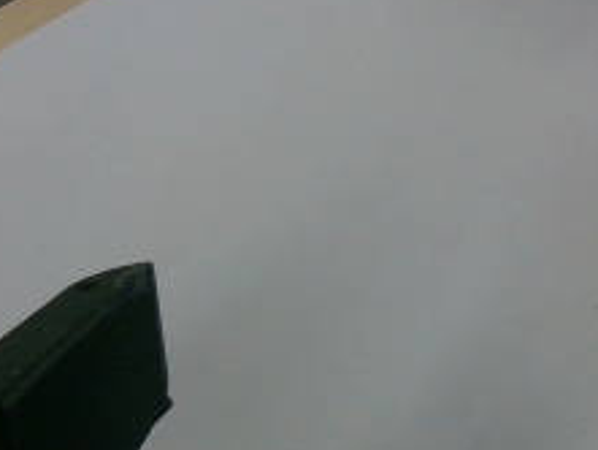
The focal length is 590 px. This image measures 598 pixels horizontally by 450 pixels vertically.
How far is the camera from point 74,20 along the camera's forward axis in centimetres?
37.8

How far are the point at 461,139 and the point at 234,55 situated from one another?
139 millimetres

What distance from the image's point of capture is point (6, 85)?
34.5 cm

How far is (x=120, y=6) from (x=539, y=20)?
0.250 m

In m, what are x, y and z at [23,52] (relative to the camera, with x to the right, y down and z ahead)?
(-0.155, -0.098, 0.363)

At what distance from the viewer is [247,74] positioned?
31.5 centimetres

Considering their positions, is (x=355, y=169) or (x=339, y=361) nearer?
(x=339, y=361)

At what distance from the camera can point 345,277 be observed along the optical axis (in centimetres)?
22.2

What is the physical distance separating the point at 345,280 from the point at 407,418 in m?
0.059

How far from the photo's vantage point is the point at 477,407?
7.08 inches

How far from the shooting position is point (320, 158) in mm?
265

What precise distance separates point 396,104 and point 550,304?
12.5cm

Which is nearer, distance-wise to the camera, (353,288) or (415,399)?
(415,399)

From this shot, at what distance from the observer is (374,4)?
13.15 inches

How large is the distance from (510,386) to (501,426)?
14mm

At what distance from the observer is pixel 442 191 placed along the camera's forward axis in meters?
0.238

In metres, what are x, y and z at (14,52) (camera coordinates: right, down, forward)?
(-0.160, -0.098, 0.364)

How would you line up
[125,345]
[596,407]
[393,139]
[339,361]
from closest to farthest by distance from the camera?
[125,345] → [596,407] → [339,361] → [393,139]

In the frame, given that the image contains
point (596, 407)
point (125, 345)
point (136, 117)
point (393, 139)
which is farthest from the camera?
point (136, 117)

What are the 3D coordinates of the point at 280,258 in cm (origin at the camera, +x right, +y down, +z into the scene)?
(-0.7, 1.4, 23.5)

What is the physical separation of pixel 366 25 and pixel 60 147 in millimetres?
169

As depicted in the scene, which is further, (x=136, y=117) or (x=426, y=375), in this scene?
(x=136, y=117)

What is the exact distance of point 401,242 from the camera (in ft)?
0.744
